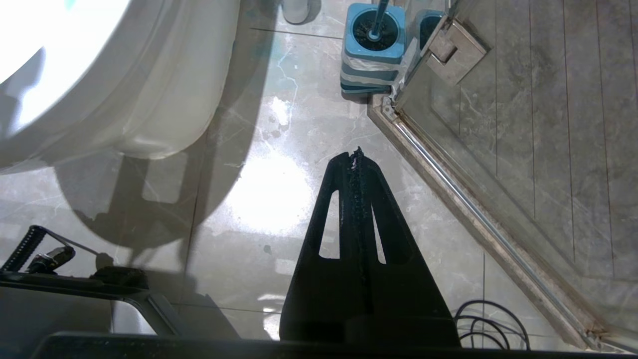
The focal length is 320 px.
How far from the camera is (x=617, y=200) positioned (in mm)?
416

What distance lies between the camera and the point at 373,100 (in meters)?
0.65

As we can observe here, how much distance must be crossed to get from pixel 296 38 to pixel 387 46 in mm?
269

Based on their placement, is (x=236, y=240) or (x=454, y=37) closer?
(x=454, y=37)

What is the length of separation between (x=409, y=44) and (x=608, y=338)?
584mm

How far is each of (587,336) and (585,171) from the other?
0.32 m

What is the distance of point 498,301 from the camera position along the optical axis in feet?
1.99

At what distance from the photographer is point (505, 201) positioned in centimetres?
53.1

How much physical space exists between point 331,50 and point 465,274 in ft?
1.78

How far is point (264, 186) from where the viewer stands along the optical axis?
25.50 inches

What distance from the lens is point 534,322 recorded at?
1.969 feet

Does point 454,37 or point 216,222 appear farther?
point 216,222

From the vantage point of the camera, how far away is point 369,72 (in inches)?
22.47

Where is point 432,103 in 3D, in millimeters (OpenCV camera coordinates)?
(179, -128, 528)

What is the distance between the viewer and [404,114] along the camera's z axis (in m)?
0.60

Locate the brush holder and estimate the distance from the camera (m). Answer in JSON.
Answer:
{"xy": [374, 45], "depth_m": 0.537}

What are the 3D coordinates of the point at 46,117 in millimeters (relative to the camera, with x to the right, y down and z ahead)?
(-166, -39, 191)
